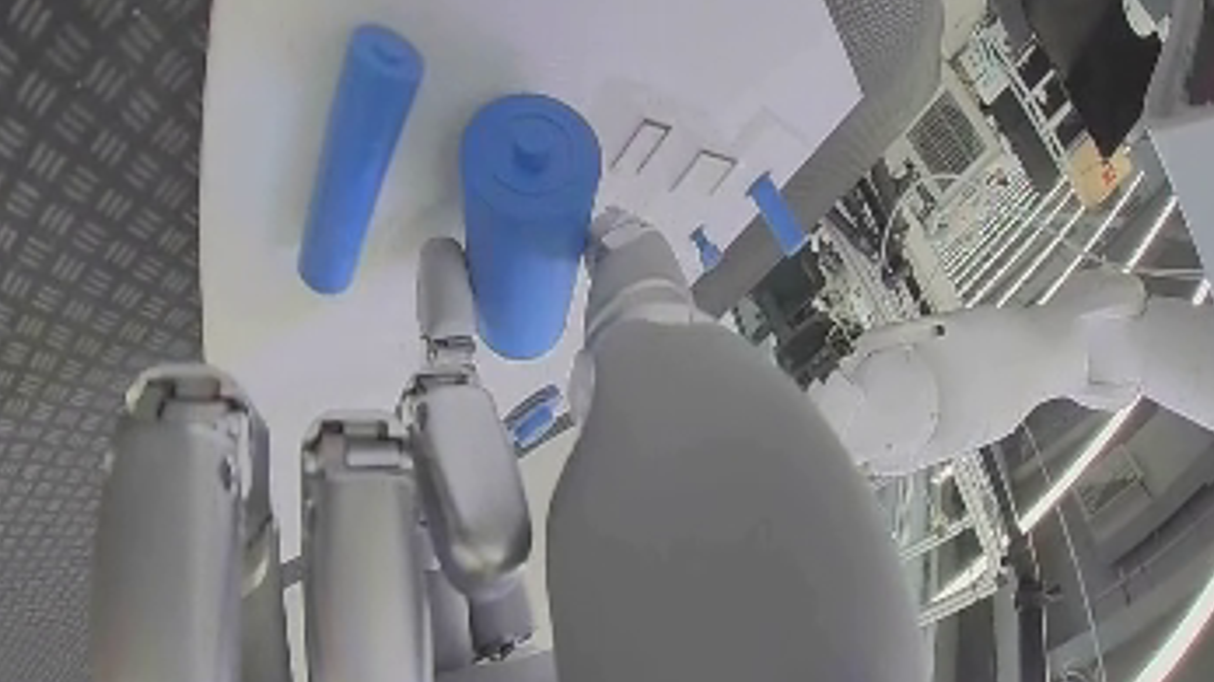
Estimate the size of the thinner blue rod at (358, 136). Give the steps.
Actual size ≈ 4.8 cm
Edge pixels: (309, 286), (393, 33)
Size in pixels = √((393 - 309)² + (286 - 33)²) = 267 px
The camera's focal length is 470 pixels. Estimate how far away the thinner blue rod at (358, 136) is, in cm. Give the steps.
Distance from the camera = focal length · actual size / size in pixels = 470 · 4.8 / 267 = 8.4 cm
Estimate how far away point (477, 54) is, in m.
0.095
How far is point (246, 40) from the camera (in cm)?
6.2
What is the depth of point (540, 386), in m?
0.352
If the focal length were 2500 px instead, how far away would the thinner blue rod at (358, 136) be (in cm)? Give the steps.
Distance from the camera = focal length · actual size / size in pixels = 2500 · 4.8 / 267 = 44.9 cm
